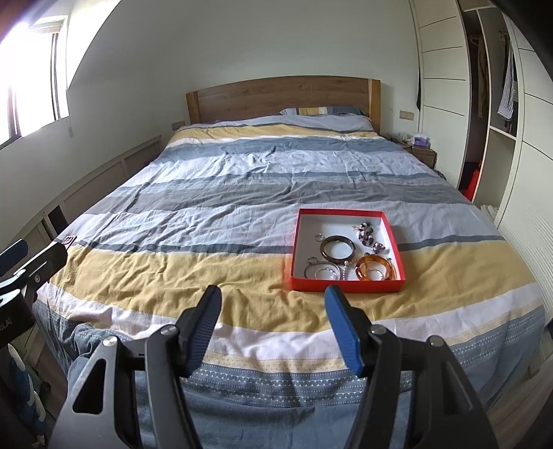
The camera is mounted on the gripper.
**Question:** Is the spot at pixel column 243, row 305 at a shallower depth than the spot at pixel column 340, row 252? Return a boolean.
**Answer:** true

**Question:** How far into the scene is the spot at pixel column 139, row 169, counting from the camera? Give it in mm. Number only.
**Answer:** 1767

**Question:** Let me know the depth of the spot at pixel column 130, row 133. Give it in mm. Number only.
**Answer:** 1523

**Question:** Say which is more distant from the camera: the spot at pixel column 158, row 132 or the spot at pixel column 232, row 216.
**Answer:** spot at pixel column 158, row 132

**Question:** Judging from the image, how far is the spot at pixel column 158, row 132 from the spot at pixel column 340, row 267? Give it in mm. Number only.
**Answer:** 2428

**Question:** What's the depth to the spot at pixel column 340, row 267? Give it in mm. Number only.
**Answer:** 401

